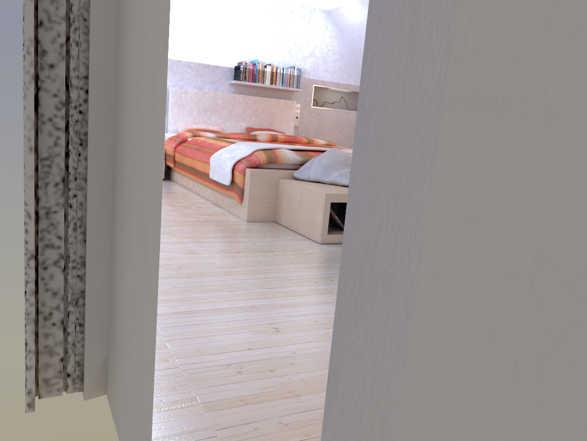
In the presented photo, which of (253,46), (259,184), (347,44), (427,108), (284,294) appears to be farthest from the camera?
(347,44)

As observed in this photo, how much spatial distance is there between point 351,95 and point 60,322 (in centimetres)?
678

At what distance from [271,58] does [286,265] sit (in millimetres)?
4617

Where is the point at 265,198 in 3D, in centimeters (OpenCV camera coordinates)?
(-19, -15, 349)

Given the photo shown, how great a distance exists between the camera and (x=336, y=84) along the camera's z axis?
6.99m

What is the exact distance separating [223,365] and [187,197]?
300cm

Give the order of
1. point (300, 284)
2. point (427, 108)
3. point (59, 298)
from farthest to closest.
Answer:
1. point (300, 284)
2. point (59, 298)
3. point (427, 108)

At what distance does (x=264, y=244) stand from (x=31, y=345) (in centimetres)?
183

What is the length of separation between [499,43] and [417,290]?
379 millimetres

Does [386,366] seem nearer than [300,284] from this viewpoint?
Yes

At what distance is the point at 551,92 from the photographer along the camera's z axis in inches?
31.8

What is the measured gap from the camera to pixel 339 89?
23.9 feet

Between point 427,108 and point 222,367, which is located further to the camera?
point 222,367

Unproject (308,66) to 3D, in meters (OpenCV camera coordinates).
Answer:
(0.19, -2.04, 6.74)

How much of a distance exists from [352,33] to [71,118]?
20.1ft

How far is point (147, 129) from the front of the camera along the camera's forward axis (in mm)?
791

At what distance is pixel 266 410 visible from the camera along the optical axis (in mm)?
1212

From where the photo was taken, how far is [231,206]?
3725mm

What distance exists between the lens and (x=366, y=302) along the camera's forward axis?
0.88 metres

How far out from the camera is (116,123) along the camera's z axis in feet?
3.52

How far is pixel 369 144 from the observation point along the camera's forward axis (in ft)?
2.85

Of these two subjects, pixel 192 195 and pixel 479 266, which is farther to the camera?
pixel 192 195

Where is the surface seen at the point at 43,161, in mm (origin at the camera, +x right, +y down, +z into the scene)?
(-533, -125, 1085)
